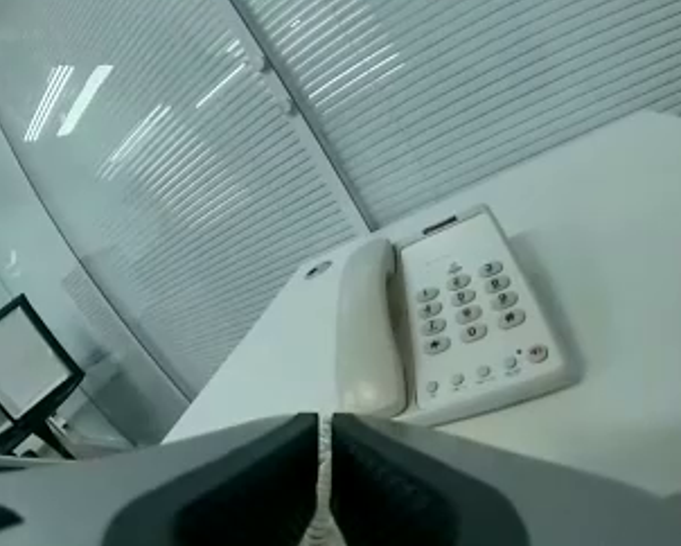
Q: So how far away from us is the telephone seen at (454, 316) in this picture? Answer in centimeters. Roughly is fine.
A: ~26 centimeters
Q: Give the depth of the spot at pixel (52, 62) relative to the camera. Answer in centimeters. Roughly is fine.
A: ~75 centimeters
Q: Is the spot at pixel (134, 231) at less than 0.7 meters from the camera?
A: No
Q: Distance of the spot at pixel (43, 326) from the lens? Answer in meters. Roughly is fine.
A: ~1.22 meters
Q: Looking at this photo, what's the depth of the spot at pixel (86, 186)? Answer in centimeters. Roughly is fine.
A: ~95 centimeters
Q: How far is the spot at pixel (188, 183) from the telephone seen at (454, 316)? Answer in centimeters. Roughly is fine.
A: ~81 centimeters
